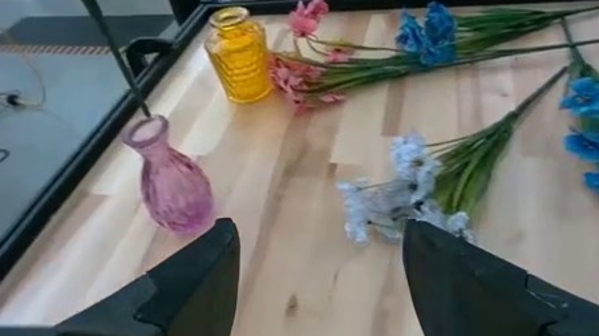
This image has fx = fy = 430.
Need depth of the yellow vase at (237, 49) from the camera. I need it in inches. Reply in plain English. The camera is 19.1in from the yellow vase at (237, 49).
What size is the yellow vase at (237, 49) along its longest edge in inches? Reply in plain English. I'd put the yellow vase at (237, 49) at 4.4in.
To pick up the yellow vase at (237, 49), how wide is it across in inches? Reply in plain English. The yellow vase at (237, 49): about 2.7in.
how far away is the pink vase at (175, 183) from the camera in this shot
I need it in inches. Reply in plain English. The camera is 14.3in from the pink vase at (175, 183).
